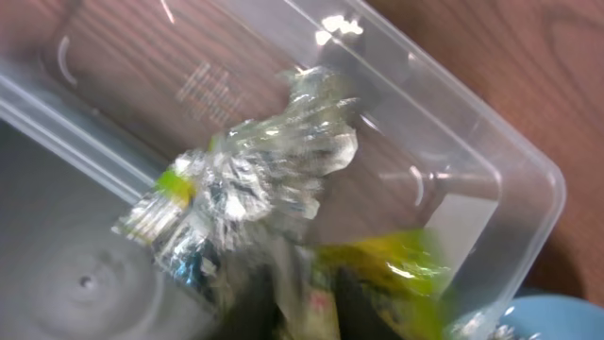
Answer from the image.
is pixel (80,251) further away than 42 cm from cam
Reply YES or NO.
NO
